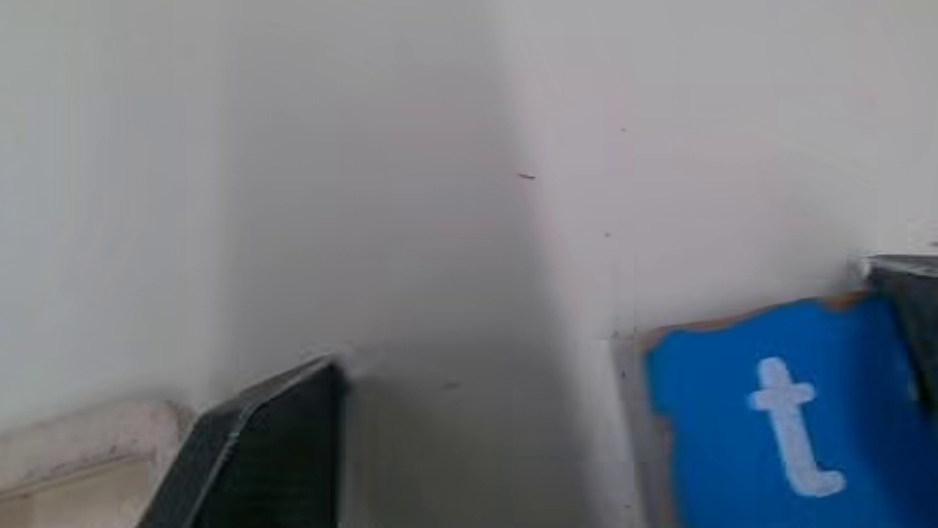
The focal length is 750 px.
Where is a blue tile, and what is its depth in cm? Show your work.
Location: (802, 447)
Opposite edges: (673, 464), (920, 410)
Apparent span = √((920 - 673)² + (464 - 410)²) = 253 px
True span ≈ 3.0 cm
Depth = focal length × true span / apparent span = 750 × 3.0 / 253 = 8.9 cm
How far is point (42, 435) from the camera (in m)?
0.107
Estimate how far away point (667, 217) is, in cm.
10.9
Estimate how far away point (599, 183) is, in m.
0.112
